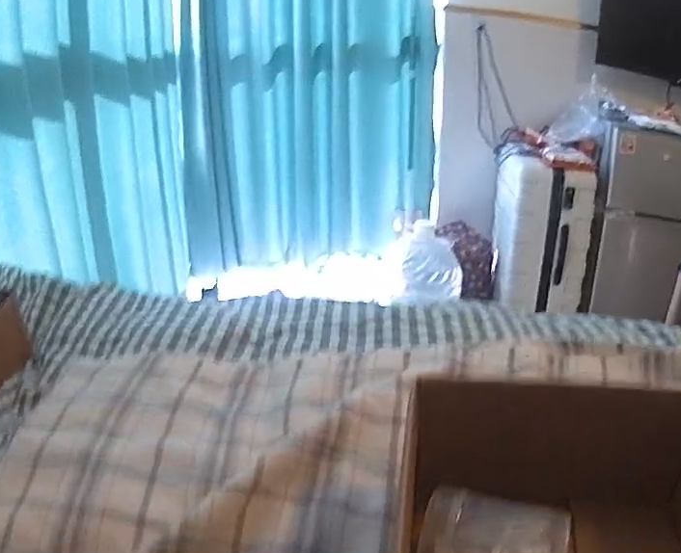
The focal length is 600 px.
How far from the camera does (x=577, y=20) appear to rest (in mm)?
1985

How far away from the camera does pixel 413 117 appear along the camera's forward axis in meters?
2.282

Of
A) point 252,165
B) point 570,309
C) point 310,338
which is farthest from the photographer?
point 252,165

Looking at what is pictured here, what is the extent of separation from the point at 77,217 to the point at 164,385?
97.1cm

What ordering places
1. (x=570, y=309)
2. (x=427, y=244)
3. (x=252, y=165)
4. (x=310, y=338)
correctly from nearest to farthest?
(x=310, y=338) < (x=427, y=244) < (x=570, y=309) < (x=252, y=165)

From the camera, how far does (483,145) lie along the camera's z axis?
87.05 inches

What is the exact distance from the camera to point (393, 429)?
0.455 metres

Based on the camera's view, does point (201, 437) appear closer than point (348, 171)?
Yes

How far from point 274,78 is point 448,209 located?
0.843 metres

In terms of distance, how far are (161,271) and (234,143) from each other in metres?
0.705

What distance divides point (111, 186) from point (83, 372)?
114.0 centimetres

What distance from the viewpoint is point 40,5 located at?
109.5cm

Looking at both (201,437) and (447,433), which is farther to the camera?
(201,437)

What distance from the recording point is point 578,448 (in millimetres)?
373

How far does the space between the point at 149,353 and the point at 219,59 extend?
187.9cm

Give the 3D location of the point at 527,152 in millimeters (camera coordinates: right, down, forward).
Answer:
(614, -446, 1928)

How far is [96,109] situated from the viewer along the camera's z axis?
144.5 cm

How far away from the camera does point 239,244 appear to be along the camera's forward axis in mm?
2456

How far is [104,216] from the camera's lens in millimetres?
1524

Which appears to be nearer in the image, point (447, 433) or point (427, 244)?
point (447, 433)

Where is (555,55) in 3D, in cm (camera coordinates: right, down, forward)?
(77.5, -88.3, 204.8)

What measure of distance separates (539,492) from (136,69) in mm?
1672

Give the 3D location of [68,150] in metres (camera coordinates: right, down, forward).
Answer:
(-0.623, -0.329, 1.277)
